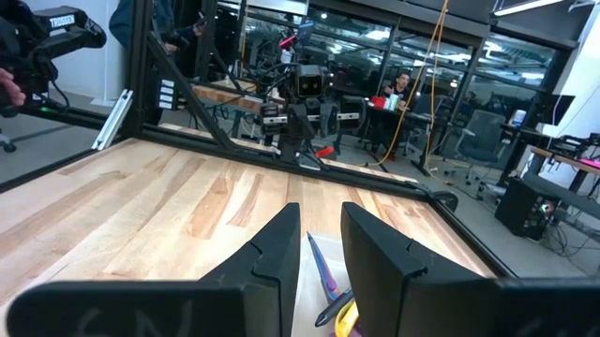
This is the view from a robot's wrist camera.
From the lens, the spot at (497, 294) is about 0.036 m away.
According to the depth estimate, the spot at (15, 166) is 0.469 m from the camera.
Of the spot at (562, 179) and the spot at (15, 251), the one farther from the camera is the spot at (562, 179).
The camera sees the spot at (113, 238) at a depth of 0.368 m.
